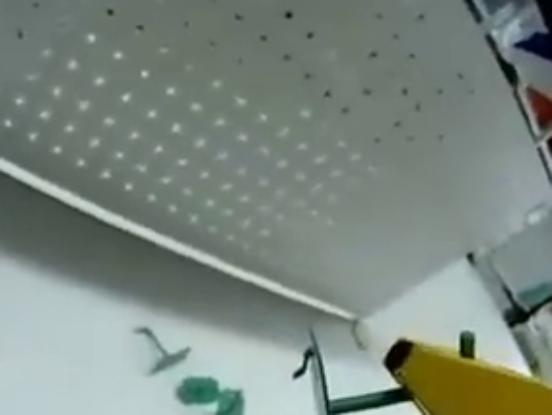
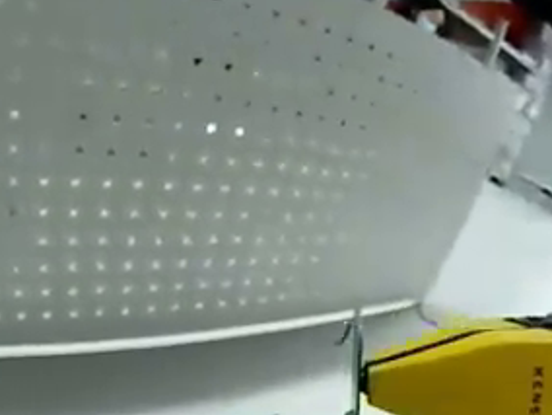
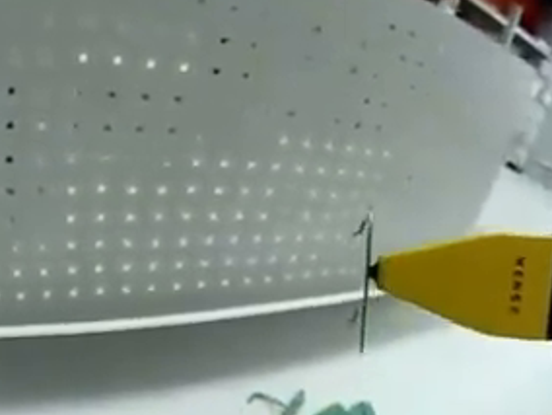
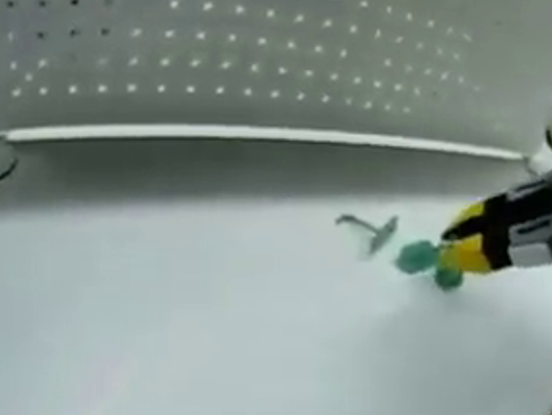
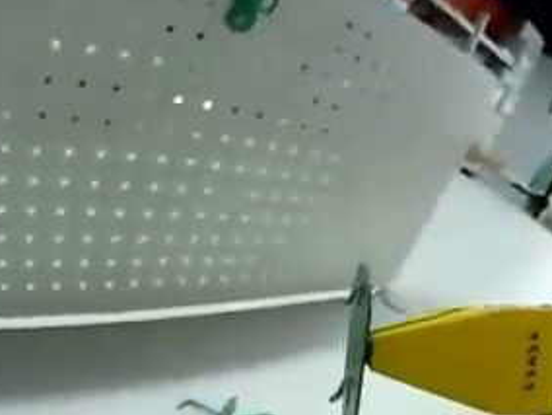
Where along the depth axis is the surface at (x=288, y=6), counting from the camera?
~12.1 inches

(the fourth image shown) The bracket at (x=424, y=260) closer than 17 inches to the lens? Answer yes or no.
yes

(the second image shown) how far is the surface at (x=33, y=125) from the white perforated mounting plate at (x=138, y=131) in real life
~3.2 inches

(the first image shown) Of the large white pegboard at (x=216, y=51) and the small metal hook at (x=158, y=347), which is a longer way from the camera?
the small metal hook

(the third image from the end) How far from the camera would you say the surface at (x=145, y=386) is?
~13.2 inches

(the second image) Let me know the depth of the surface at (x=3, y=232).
~10.9 inches

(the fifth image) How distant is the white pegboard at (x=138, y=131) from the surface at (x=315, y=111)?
~6.5 inches

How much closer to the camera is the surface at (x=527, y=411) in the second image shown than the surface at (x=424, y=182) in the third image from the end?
16.4 inches

